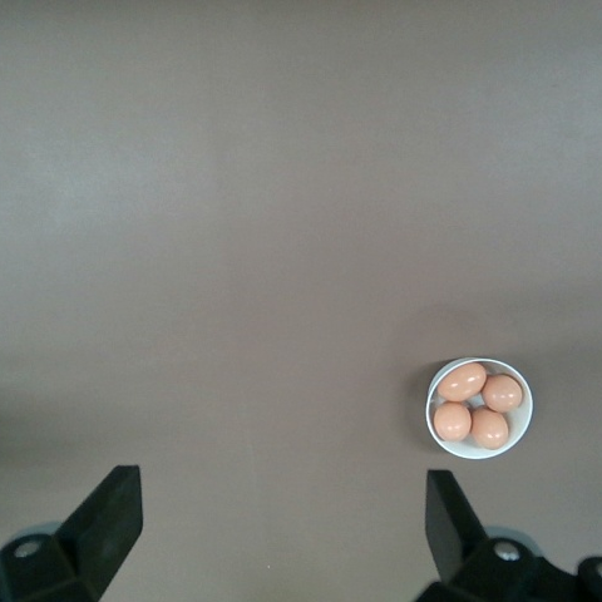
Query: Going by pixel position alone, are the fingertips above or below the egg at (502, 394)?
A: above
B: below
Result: B
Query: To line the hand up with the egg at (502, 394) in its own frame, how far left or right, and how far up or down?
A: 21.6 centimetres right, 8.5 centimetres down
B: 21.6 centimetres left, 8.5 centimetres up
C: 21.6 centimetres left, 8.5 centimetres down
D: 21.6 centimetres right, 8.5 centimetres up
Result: A
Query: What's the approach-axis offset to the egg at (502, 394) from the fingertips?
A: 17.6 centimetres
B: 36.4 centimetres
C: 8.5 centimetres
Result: B
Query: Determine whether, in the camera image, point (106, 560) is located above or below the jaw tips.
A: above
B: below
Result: B
